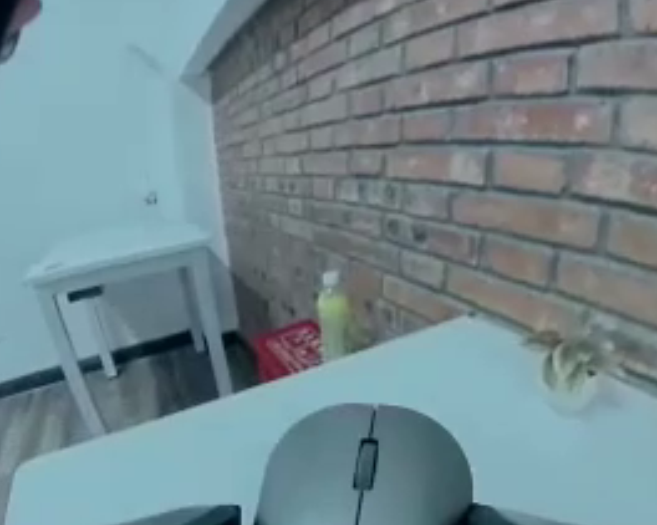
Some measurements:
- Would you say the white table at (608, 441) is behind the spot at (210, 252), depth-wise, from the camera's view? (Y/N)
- N
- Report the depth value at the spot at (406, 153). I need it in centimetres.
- Approx. 63.8 centimetres
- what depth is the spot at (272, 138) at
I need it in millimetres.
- Approx. 1179 millimetres
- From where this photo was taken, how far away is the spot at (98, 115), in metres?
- Approx. 1.672 metres
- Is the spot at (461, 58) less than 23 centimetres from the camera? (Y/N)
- N
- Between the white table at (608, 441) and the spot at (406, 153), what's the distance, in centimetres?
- Approx. 52.6 centimetres
